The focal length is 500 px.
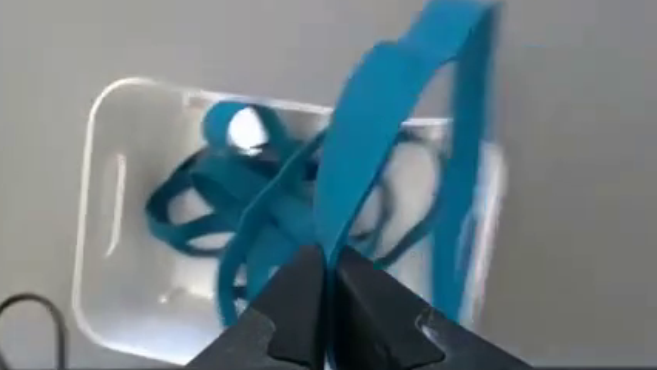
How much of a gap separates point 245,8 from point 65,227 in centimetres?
19.2

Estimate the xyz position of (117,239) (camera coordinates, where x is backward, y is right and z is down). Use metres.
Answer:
(-0.324, -0.142, 0.037)

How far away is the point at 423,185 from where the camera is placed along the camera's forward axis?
30.2 cm

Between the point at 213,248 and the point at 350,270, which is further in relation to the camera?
the point at 213,248

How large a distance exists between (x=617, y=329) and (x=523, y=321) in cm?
5.1

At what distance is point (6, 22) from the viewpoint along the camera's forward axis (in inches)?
12.52

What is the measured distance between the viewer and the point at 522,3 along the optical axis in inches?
11.57

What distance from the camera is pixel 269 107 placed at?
30.3 cm

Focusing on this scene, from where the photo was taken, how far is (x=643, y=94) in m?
0.294

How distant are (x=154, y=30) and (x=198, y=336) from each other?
0.199 meters

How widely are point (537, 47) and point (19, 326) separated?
387 millimetres

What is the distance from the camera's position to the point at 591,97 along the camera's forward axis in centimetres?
29.6

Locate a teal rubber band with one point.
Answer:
(398, 102)

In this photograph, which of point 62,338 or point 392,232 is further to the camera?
point 62,338

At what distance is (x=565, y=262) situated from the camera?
303 millimetres

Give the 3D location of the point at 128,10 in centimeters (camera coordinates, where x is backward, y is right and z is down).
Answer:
(-31.1, -13.0, -11.3)

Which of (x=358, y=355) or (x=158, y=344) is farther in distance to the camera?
(x=158, y=344)

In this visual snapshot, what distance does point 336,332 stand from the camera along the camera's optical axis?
0.297ft
